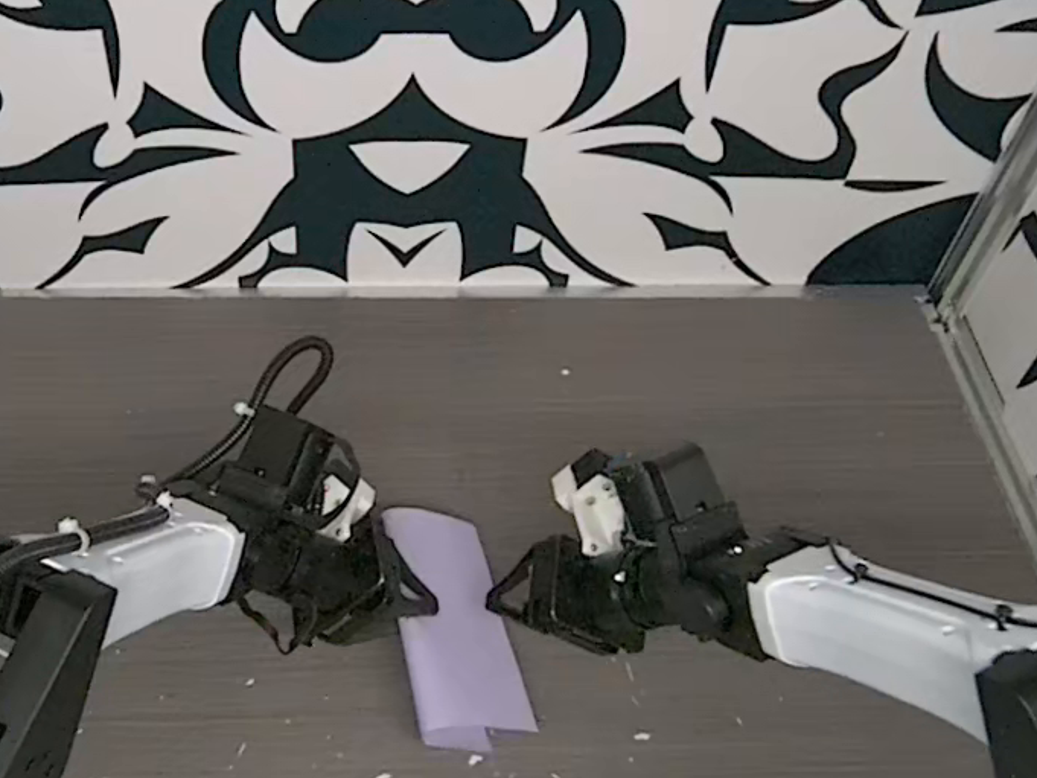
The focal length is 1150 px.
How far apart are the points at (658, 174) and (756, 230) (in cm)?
13.7
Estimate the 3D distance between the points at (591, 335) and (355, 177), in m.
0.319
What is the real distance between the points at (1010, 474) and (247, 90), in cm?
84.5
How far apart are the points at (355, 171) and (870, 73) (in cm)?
50.0
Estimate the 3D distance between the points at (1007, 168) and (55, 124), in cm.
94.5
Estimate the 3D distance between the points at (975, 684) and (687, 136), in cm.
75.9
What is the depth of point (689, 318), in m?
1.271
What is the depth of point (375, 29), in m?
1.062
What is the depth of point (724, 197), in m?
1.203
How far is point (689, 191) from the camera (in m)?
1.194
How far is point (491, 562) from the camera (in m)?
1.002
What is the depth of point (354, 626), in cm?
87.9
